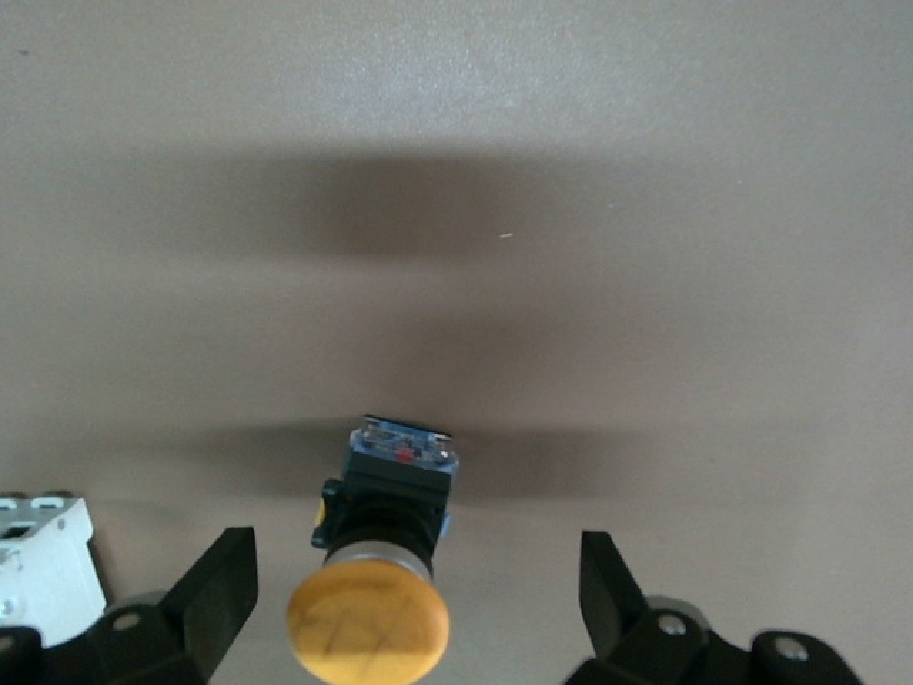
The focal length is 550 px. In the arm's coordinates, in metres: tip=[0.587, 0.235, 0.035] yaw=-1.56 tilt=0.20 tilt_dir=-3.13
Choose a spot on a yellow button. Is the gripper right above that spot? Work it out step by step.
Yellow button: at (368, 618)
Spot straight below the gripper: (423, 545)
Gap right in the image ≈ -0.011 m
Gap up in the image ≈ 0.008 m (measured in the arm's xy plane; from this camera angle, the point appears below the landing spot)
Image right, in the arm's axes = (cos(yaw), sin(yaw)) = (cos(-1.56), sin(-1.56)) = (0.011, -1.000)
Image up, in the arm's axes = (-sin(yaw), cos(yaw)) = (1.000, 0.011)
Move = gap right × image right + gap up × image up = -0.011 × (0.011, -1.000) + 0.008 × (1.000, 0.011) = (0.008, 0.011) m
Goal = tip + move = (0.587, 0.235) + (0.008, 0.011) = (0.595, 0.246) m
Distance to move = √(0.008² + 0.011²) = 0.014 m
Lined up (within 0.02 m)? 0.014 < 0.02, so yes
